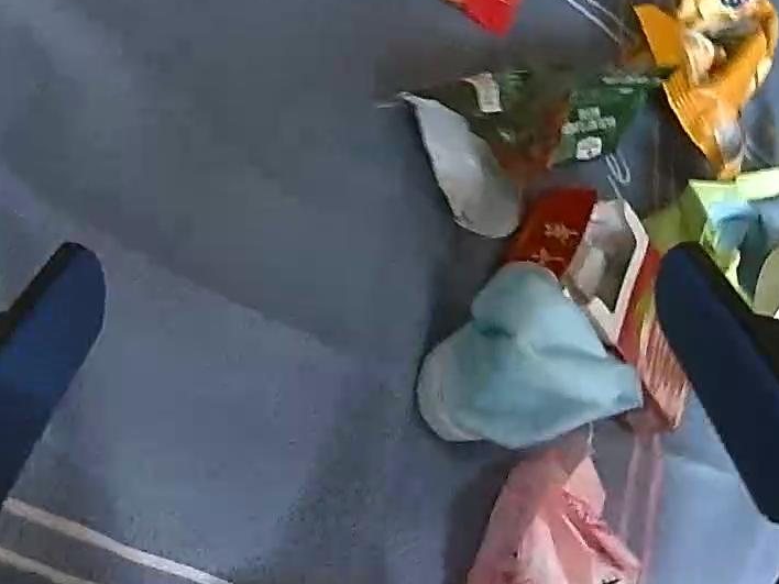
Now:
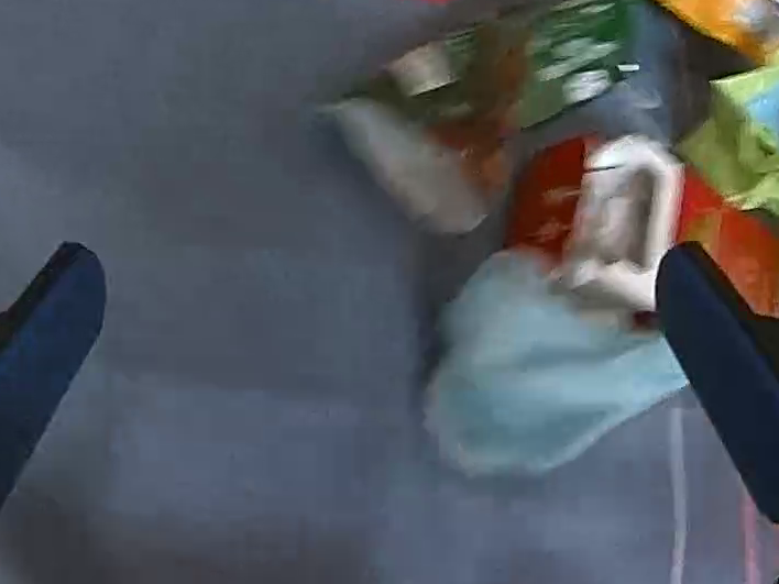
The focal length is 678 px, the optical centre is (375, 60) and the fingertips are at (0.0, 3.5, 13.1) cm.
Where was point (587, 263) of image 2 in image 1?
[569, 293]
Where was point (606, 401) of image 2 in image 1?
[589, 398]
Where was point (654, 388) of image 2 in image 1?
[622, 400]
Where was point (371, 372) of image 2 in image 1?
[386, 332]
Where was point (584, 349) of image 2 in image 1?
[583, 350]
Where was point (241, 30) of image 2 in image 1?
[336, 1]
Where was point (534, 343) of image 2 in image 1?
[540, 338]
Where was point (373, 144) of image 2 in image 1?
[432, 140]
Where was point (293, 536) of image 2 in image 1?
[282, 458]
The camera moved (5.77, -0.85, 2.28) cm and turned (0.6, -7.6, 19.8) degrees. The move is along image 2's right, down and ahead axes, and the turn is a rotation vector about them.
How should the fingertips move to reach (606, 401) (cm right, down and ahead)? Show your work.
Same point in image 1: (589, 398)
Lens distortion: too large to triangulate
Depth by eye ≈ 15.1 cm
Right of the camera ≈ 6.0 cm
Down from the camera ≈ 8.8 cm
From the fingertips = (right, down, depth) − fingertips = (6.0, 8.8, 15.1) − (0.0, 3.5, 13.1) = (6.0, 5.3, 2.0) cm
Between the fingers? no
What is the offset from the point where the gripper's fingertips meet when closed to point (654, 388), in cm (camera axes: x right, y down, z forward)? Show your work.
Same point in image 1: (622, 400)
Lens distortion: too large to triangulate
Depth by eye ≈ 15.2 cm
Right of the camera ≈ 7.3 cm
Down from the camera ≈ 8.6 cm
From the fingertips = (right, down, depth) − fingertips = (7.3, 8.6, 15.2) − (0.0, 3.5, 13.1) = (7.3, 5.1, 2.1) cm
Between the fingers? no
